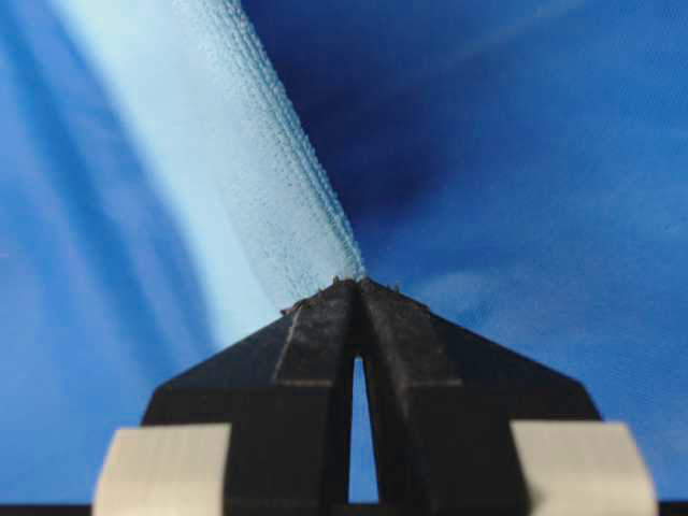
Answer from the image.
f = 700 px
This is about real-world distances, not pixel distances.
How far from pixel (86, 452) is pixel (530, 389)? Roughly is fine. About 10 in
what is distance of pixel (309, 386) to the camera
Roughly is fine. About 3 in
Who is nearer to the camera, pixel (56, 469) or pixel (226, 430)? Pixel (226, 430)
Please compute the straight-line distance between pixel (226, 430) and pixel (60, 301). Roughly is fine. About 9 in
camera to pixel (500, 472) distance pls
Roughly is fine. About 3 in
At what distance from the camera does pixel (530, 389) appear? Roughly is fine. About 3 in
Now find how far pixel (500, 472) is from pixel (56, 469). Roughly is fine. About 10 in
